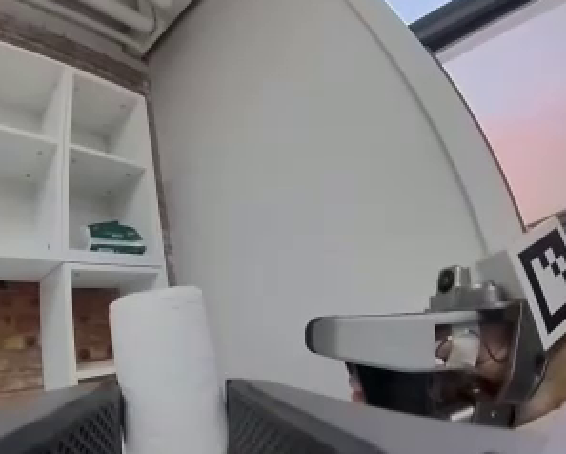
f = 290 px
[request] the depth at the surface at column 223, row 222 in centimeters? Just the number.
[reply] 111.1
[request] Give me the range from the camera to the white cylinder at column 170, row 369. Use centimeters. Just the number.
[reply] 9.1
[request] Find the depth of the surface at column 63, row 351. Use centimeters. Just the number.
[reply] 46.5
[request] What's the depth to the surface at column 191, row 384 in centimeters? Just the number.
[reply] 9.3
